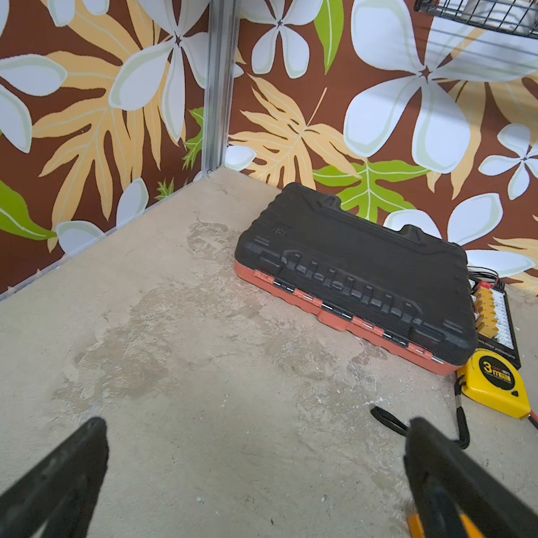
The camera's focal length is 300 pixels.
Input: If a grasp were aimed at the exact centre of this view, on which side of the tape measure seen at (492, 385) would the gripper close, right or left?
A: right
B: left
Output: B
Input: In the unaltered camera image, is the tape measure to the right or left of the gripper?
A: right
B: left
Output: A
